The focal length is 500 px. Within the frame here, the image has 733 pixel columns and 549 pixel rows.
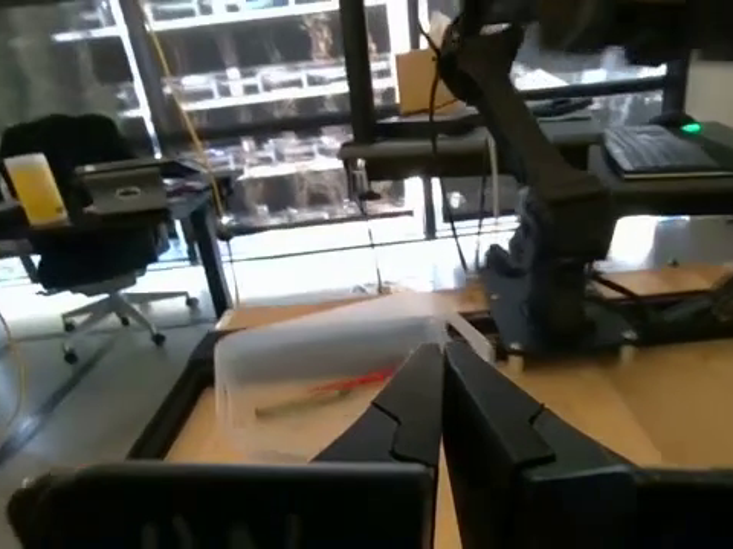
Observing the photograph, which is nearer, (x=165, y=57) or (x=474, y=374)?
(x=474, y=374)

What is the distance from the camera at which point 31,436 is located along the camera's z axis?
1.874 meters

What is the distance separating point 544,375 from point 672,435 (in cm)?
11.5

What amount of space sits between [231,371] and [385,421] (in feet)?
1.198

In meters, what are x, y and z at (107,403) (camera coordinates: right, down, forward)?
(-1.021, 0.512, 2.008)

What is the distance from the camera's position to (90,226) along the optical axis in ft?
5.380

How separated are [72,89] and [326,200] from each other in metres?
1.485

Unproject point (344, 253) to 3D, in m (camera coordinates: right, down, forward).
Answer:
(-0.128, -0.124, 3.008)

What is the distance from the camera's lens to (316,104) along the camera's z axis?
2.849 m

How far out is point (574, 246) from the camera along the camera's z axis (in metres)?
0.425

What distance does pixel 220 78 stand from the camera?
2794mm

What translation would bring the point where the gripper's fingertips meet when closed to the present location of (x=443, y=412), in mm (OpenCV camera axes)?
(-4, 3, -26)

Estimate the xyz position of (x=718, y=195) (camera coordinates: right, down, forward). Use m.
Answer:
(0.538, -0.120, 0.719)

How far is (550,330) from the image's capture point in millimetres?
467

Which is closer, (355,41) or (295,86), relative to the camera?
(355,41)

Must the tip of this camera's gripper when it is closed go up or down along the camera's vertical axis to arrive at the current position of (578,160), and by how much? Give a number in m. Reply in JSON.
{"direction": "up", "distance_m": 0.210}

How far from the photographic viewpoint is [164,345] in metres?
2.394

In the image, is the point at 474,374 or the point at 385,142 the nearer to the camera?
the point at 474,374

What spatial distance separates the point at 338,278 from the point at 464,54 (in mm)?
2160

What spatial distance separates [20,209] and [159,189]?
0.516m

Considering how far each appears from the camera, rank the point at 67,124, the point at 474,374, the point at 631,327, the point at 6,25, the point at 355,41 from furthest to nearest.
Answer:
the point at 6,25
the point at 67,124
the point at 355,41
the point at 631,327
the point at 474,374

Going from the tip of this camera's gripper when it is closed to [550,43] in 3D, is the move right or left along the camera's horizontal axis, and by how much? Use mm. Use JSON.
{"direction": "right", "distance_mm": 78}

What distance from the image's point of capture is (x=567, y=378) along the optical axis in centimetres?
43.3

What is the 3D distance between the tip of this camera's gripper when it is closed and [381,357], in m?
0.355

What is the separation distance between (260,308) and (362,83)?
1.506 feet

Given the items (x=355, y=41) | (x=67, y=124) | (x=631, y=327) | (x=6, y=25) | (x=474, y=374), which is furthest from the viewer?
(x=6, y=25)

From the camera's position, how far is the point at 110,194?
1626mm
